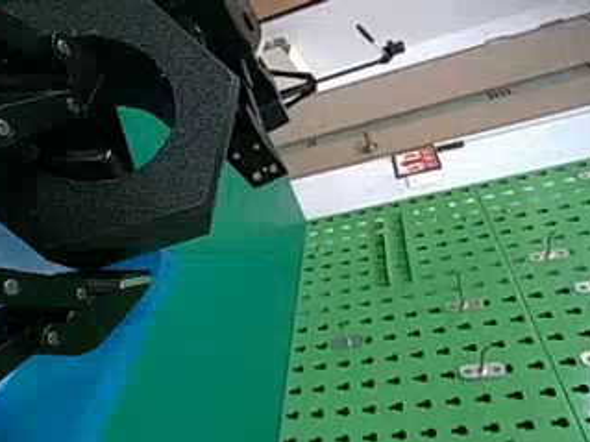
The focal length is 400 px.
> Tell me the distance from the viewpoint to pixel (428, 241). In inches, please. Number only.
39.1
> Need to know the nearer one: pixel (441, 285) or pixel (581, 54).
pixel (441, 285)
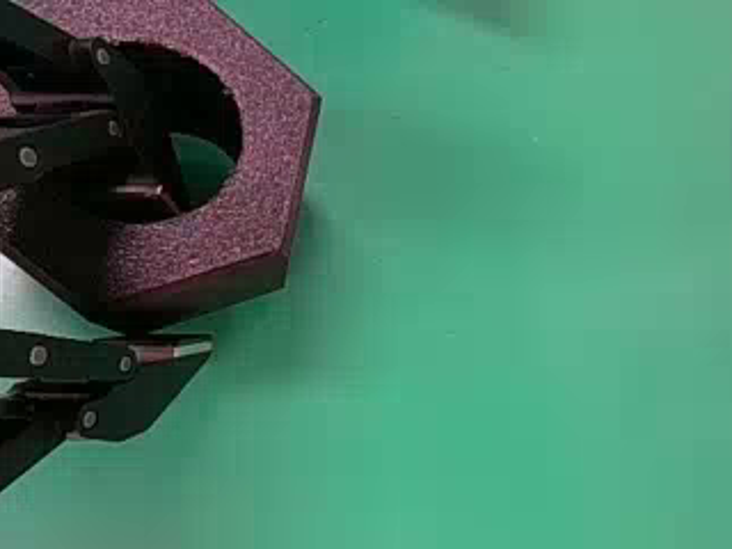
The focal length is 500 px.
> Tell me the distance from the viewpoint to pixel (444, 184). In inches, please. Number only.
9.2
> Need to know the nearer one: pixel (390, 129) or pixel (710, 280).
pixel (390, 129)
